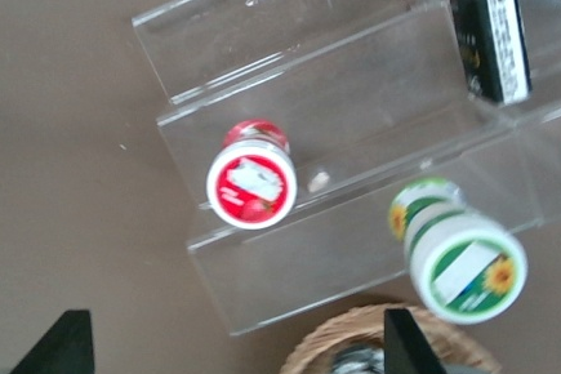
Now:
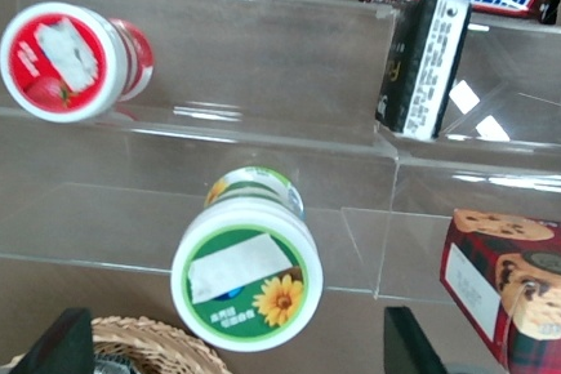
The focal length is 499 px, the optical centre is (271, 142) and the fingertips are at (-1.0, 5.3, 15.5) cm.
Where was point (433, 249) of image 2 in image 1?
out of view
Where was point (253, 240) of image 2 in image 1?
[467, 250]
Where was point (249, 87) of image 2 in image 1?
[362, 116]
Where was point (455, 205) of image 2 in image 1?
out of view
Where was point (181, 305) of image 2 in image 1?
[437, 309]
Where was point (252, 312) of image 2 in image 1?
[485, 293]
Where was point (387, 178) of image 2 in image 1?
[512, 141]
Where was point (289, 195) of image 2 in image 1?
[451, 191]
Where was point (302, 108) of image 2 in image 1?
[409, 110]
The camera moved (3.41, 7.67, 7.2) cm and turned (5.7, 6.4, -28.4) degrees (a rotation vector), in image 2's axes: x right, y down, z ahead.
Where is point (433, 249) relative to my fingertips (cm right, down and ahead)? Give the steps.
Same point in image 1: out of view, so can't triangulate
Estimated depth ≈ 26.8 cm
Right of the camera = (x - centre x) × depth / focal length = (433 - 271) × 26.8 / 499 = 8.7 cm
Down from the camera = (y - centre y) × depth / focal length = (249 - 142) × 26.8 / 499 = 5.7 cm
From the fingertips = (right, down, depth) - fingertips = (8.7, 5.7, 26.8) - (-1.0, 5.3, 15.5) = (9.7, 0.4, 11.3) cm
Between the fingers? no
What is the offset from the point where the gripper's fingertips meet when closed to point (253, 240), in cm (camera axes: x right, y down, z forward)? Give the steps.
Same point in image 1: (467, 250)
Lens distortion: small
With the camera's turn undone = (467, 250) rotated by (-5.7, -6.4, 28.4) degrees = (327, 365)
Shift in y = 365 - 240 = 125 px
Pixels from centre = 365 - 142 = 223 px
Depth = (focal length × move down - pixels from centre × move ahead) / shift = (499 × 7.67 - 223 × 7.2) / 125 = (3827.33 - 1605.6) / 125 = 2221.73 / 125 = 17.8 cm
Right of the camera = (x - centre x) × depth / focal length = (253 - 271) × 17.8 / 499 = -0.6 cm
Down from the camera = (y - centre y) × depth / focal length = (240 - 142) × 17.8 / 499 = 3.5 cm
From the fingertips = (right, down, depth) - fingertips = (-0.6, 3.5, 17.8) - (-1.0, 5.3, 15.5) = (0.4, -1.8, 2.3) cm
Between the fingers? no
